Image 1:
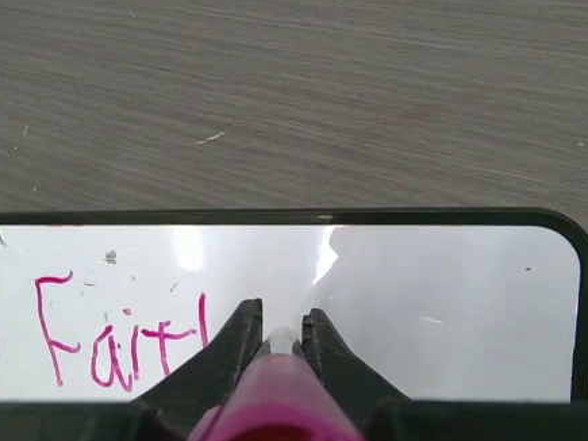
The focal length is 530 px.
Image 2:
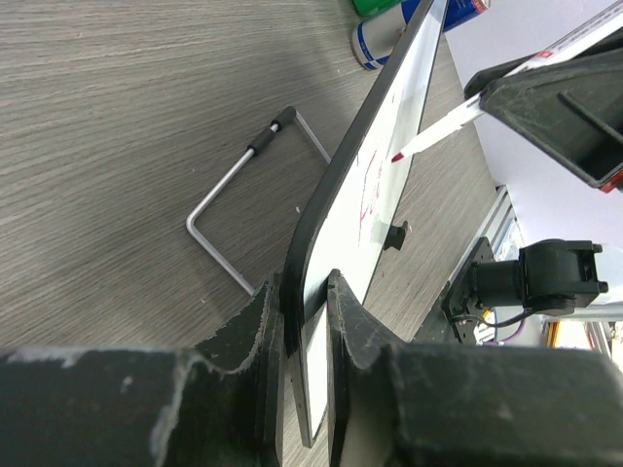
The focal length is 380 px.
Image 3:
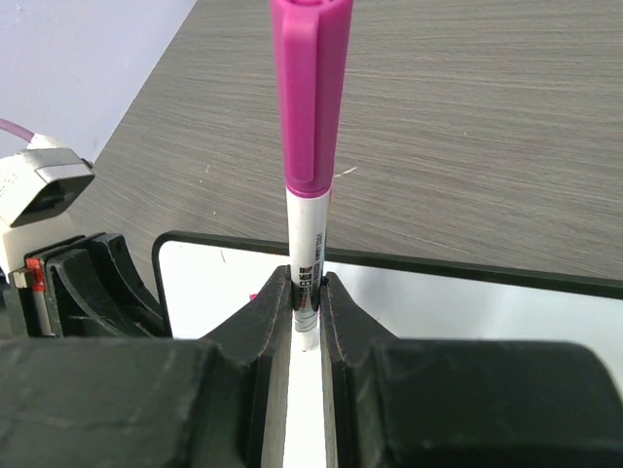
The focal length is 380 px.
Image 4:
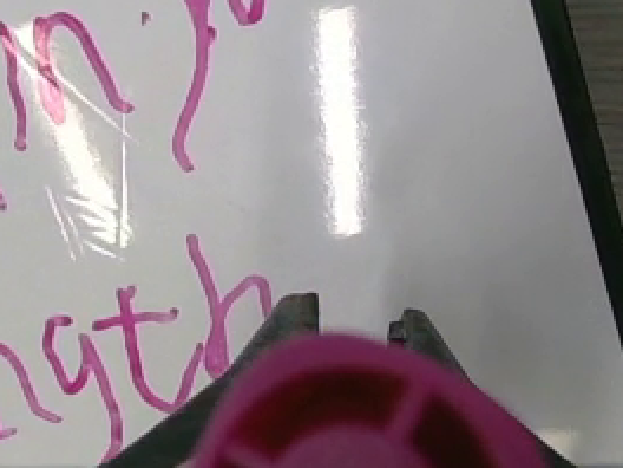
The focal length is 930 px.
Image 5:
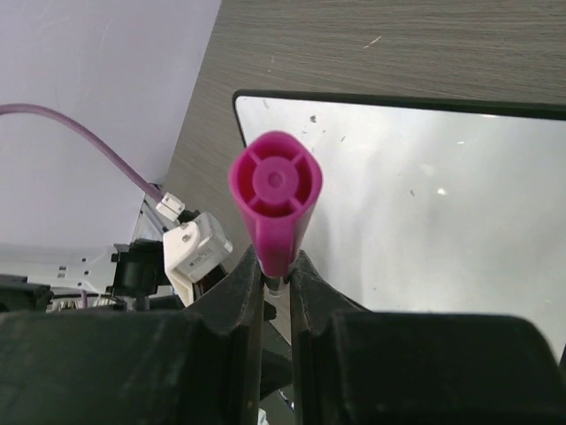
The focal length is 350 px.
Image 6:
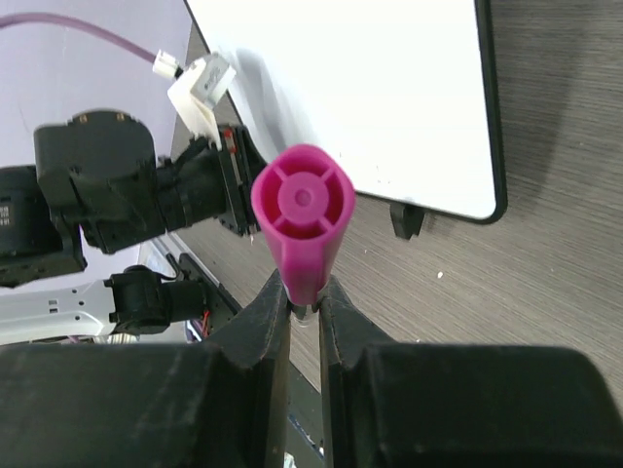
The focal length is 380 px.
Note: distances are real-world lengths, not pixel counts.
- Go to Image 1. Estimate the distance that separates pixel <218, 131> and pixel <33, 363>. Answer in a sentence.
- The distance from pixel <218, 131> to pixel <33, 363> is 8.8 inches.
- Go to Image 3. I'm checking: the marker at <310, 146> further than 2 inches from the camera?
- yes
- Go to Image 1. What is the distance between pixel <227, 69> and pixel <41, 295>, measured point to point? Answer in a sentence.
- Taking depth into account, pixel <227, 69> and pixel <41, 295> are 10.2 inches apart.
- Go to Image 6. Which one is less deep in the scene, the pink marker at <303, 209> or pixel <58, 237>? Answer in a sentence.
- Between the pink marker at <303, 209> and pixel <58, 237>, the lens is nearest to the pink marker at <303, 209>.
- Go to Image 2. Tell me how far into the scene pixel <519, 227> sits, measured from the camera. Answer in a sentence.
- The estimated depth of pixel <519, 227> from the camera is 30.6 inches.
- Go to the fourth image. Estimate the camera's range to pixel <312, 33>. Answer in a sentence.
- As far as I can tell, pixel <312, 33> is 6.7 inches from the camera.
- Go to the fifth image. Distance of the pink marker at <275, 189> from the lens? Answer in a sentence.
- Measured from the camera, the pink marker at <275, 189> is 2.6 inches away.
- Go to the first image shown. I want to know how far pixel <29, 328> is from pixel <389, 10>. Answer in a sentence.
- A string stretched from pixel <29, 328> to pixel <389, 10> would measure 13.2 inches.
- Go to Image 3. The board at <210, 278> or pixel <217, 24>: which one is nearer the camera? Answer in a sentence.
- Of the board at <210, 278> and pixel <217, 24>, the camera is closer to the board at <210, 278>.
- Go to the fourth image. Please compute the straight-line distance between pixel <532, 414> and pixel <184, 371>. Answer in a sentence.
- As the crow flies, pixel <532, 414> to pixel <184, 371> is 2.9 inches.
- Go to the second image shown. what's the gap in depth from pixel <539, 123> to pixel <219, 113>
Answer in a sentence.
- The distance from the camera to pixel <219, 113> exceeds that to pixel <539, 123> by 3.5 inches.
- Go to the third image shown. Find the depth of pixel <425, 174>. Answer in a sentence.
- The estimated depth of pixel <425, 174> from the camera is 13.2 inches.
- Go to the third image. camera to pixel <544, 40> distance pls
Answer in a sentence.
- The z-distance from the camera to pixel <544, 40> is 13.1 inches.
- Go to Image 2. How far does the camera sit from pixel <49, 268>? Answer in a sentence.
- Measured from the camera, pixel <49, 268> is 7.3 inches away.
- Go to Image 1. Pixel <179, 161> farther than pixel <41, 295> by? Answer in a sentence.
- Pixel <179, 161> is more remote from the camera than pixel <41, 295> by 6.8 inches.
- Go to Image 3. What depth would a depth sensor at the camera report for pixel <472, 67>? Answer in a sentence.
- The z-distance from the camera to pixel <472, 67> is 14.0 inches.
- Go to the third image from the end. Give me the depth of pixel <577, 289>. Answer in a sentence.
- The estimated depth of pixel <577, 289> from the camera is 6.9 inches.
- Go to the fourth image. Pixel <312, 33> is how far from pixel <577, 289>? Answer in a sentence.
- Pixel <312, 33> lies at a distance from pixel <577, 289> of about 2.7 inches.
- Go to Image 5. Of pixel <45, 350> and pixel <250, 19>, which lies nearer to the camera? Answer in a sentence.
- Depth-wise, of pixel <45, 350> and pixel <250, 19>, the nearer is pixel <45, 350>.
